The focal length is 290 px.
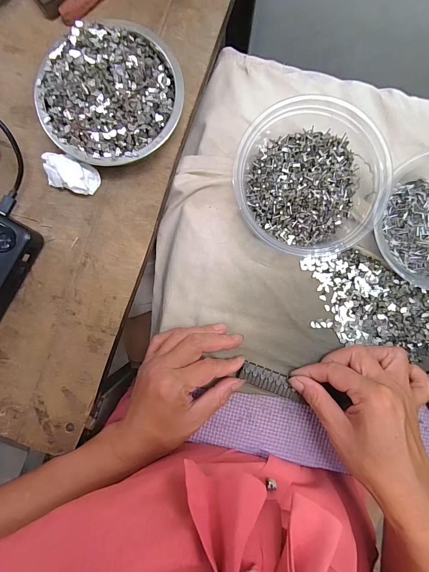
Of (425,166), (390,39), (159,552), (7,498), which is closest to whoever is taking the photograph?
(159,552)

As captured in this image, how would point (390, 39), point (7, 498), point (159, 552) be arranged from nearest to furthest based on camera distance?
point (159, 552), point (7, 498), point (390, 39)

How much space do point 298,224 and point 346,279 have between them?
0.246ft

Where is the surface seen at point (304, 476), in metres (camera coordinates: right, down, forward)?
(0.085, 0.180, 0.272)

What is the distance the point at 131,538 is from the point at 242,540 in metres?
0.062

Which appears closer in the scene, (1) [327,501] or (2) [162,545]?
(2) [162,545]

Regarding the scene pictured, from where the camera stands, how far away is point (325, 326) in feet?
0.926

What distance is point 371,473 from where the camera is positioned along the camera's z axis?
8.22 inches

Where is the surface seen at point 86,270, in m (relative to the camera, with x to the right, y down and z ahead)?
(-0.116, -0.014, 0.261)

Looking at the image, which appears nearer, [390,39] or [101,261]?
[101,261]

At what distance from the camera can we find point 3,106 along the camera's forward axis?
0.871ft

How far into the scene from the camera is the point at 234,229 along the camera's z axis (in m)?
0.291

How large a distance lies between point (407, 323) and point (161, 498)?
0.840 ft

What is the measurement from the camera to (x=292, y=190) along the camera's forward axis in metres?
0.257

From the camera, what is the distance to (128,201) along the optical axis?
0.264 m

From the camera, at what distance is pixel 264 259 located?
0.941 ft

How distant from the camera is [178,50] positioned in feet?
0.880

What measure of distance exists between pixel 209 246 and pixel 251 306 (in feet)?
0.241

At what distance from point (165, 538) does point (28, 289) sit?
22.1 cm

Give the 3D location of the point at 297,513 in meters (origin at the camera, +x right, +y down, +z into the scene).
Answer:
(0.055, 0.149, 0.189)

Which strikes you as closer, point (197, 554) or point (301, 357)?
point (197, 554)

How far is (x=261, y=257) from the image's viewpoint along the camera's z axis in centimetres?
28.7

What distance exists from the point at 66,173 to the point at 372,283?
297 mm
